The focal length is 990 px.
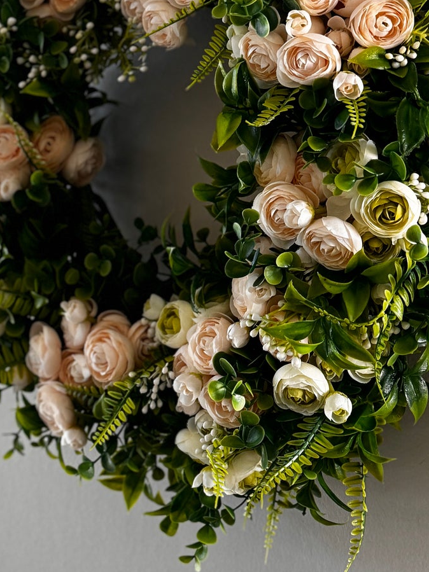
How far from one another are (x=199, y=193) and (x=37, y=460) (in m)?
0.50

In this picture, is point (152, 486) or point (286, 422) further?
point (152, 486)

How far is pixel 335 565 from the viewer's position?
102 centimetres

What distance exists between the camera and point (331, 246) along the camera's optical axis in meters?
0.77

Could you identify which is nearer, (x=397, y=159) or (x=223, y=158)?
(x=397, y=159)

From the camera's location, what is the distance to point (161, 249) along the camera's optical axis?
3.43 feet

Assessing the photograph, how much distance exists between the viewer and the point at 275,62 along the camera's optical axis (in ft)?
2.62

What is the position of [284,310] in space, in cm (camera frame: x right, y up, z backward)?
(6, -2, -80)

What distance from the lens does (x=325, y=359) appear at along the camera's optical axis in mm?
781

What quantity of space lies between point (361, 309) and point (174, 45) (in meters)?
0.32

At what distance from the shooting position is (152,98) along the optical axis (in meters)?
1.11

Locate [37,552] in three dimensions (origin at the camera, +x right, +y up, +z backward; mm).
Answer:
(-217, -324, -1251)

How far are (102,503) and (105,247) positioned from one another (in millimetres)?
351

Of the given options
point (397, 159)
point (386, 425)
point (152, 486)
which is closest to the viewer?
point (397, 159)

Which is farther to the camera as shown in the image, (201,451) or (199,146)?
(199,146)

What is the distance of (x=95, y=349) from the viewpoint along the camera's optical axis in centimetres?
94

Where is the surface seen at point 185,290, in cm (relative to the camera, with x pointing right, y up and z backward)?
(-3, 0, -93)

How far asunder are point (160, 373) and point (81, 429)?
0.10 meters

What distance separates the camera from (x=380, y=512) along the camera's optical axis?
0.99 meters

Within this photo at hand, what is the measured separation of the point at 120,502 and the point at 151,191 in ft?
1.19

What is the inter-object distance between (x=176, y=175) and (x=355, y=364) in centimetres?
40

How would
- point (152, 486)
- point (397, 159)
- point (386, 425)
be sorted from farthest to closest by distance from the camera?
point (152, 486) > point (386, 425) > point (397, 159)

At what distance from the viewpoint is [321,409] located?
31.3 inches
